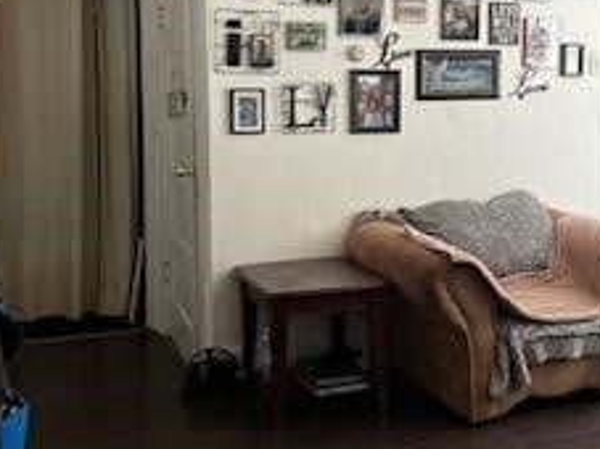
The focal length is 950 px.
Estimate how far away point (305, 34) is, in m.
4.156
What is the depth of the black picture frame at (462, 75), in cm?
446.1
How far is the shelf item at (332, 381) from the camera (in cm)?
386.7
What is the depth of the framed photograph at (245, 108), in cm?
406.6
